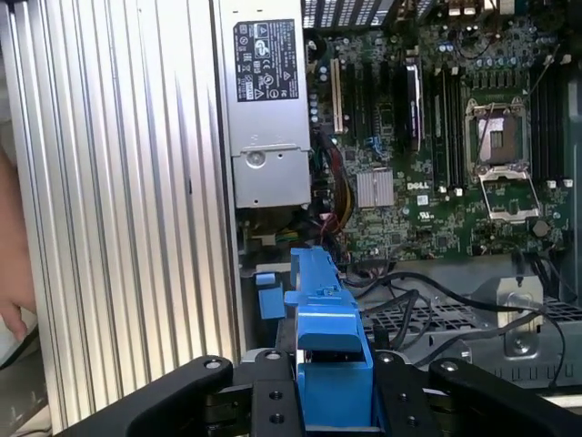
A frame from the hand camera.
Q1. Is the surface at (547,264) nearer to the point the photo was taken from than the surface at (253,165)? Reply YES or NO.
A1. NO

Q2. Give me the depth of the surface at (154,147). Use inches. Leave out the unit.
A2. 19.0

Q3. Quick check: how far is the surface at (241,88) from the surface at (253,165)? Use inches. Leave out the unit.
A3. 2.5

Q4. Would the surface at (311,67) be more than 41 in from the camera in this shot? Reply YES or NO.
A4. NO

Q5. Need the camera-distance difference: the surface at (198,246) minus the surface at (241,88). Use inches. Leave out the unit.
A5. 7.5

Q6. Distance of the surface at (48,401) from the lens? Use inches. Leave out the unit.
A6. 20.4

